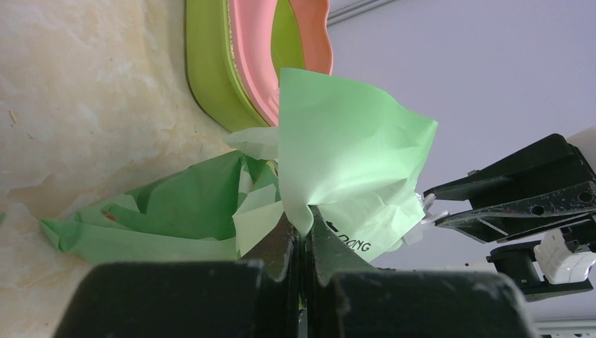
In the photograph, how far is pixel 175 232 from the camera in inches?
8.47

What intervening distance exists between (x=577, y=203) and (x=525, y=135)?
0.71 m

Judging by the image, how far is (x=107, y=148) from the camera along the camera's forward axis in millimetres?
262

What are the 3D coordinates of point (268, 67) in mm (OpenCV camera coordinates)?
(-41, -119, 356)

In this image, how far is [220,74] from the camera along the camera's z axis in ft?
1.14

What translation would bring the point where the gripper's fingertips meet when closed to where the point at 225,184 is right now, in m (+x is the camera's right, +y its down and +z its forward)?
(-0.057, -0.008, 0.074)

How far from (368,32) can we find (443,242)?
0.69 metres

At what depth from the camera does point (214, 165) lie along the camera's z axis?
0.24m

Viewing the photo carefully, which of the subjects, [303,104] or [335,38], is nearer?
[303,104]

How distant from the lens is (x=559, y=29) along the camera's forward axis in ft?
2.59

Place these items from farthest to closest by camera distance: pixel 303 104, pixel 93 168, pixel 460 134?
1. pixel 460 134
2. pixel 93 168
3. pixel 303 104

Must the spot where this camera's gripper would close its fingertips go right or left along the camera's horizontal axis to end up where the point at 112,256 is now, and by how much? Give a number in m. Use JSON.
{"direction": "left", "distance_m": 0.135}

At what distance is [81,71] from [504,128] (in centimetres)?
95.2

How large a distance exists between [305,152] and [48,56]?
24.5cm

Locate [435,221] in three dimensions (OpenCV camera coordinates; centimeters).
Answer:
(11.8, 4.7, 27.0)

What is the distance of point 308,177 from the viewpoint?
4.49 inches

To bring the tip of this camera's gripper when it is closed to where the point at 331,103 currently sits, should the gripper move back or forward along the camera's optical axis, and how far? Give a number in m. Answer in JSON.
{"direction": "back", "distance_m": 0.028}

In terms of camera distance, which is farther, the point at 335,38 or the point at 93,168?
the point at 335,38

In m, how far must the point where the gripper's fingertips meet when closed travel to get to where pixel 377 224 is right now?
0.04

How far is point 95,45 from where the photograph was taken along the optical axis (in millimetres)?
273

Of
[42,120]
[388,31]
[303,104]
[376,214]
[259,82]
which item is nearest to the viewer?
[303,104]

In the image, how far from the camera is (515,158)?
27.5 cm

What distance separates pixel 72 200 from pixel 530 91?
1015 millimetres

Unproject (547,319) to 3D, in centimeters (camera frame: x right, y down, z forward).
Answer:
(66.2, 40.7, 81.4)

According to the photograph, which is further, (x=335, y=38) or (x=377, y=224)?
(x=335, y=38)

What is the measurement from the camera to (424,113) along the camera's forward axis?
35.93 inches

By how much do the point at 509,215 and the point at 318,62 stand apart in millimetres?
457
